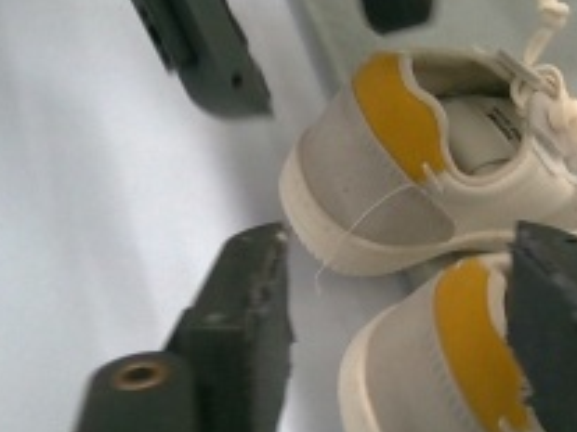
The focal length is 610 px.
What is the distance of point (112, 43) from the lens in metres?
0.278

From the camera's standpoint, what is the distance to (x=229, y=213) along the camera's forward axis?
9.44 inches

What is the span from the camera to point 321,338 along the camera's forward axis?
0.218m

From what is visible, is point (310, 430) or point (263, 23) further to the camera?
point (263, 23)

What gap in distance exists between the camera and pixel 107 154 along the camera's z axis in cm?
24.5

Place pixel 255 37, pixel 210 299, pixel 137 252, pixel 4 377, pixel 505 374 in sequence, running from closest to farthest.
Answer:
pixel 210 299 < pixel 505 374 < pixel 4 377 < pixel 137 252 < pixel 255 37

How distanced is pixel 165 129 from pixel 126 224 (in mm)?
48

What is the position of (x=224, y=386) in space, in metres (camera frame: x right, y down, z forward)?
(-0.008, 0.020, 0.073)

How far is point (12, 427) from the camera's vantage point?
7.36 inches

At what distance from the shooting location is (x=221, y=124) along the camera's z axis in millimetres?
263

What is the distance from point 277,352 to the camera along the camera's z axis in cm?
8.6

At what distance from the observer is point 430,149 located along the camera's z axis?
18.0cm

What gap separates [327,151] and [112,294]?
8.9 centimetres

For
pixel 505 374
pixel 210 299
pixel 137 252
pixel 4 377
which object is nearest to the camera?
pixel 210 299

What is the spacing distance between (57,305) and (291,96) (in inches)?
5.29

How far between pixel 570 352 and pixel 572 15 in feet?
1.094

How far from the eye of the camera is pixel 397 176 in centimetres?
18.5

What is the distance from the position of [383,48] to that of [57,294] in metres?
0.190

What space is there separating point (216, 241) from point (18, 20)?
13.6cm

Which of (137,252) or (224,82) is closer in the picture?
(224,82)

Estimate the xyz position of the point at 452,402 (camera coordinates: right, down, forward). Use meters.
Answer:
(0.042, 0.047, 0.149)

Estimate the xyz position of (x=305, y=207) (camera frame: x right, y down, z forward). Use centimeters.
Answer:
(0.6, -0.3, 21.3)

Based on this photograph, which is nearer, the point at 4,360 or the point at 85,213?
the point at 4,360
